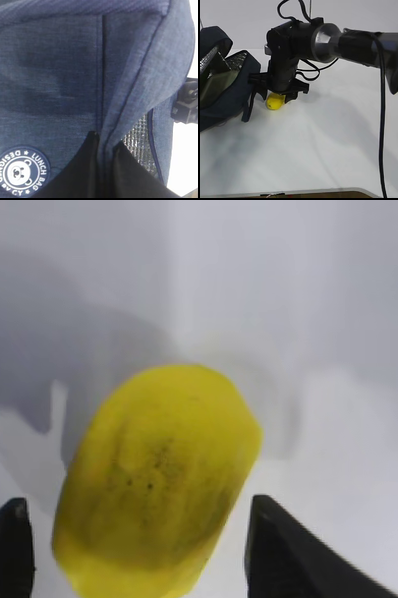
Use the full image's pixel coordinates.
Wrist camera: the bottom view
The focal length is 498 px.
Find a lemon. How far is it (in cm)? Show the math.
Pixel: (159, 491)
Endpoints: (76, 453), (225, 524)
Size in the image = sqrt((225 - 76)^2 + (524 - 453)^2) = 165 px
Actual size: about 4.0 cm
Depth = focal length * actual size / size in the image = 498 * 4.0 / 165 = 12.1 cm
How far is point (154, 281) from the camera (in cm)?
15.8
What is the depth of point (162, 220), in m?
0.16
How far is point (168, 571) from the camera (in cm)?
11.5
